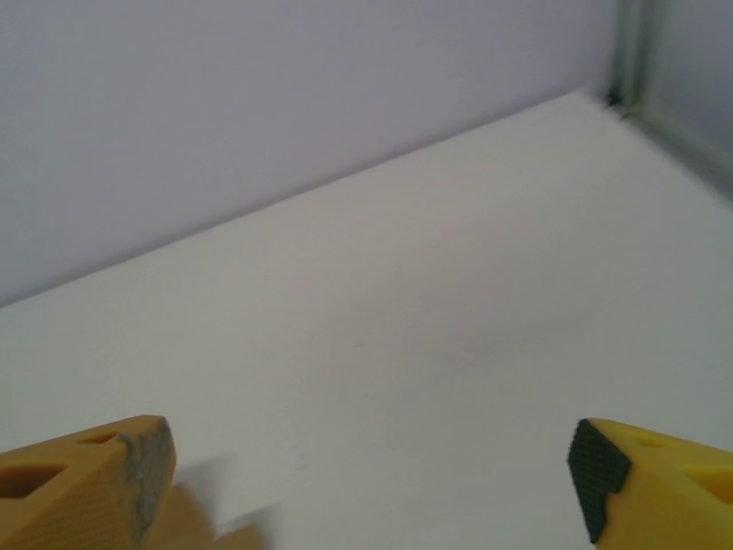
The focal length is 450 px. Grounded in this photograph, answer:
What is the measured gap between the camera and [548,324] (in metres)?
0.327

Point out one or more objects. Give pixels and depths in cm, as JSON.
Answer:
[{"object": "paper box", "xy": [196, 533], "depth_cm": 29.8}]

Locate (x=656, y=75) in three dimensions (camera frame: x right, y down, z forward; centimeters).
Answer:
(30.2, -20.9, 46.4)

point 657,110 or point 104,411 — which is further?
point 657,110

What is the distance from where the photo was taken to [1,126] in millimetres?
411

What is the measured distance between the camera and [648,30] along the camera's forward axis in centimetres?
45.1

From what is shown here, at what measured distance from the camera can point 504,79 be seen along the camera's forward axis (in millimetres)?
483

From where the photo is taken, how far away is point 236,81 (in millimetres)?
427

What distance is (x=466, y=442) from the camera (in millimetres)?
288

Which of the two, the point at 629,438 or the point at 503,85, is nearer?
the point at 629,438

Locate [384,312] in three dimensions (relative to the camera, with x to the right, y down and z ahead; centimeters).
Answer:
(1.3, 3.2, 37.7)

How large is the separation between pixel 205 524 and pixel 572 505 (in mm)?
234

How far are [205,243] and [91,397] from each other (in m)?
0.197

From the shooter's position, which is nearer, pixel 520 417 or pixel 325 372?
pixel 520 417

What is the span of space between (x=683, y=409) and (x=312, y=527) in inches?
9.35

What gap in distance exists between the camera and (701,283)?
1.028 ft

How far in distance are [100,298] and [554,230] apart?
1.591 feet

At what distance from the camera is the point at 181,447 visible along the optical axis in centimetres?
34.5
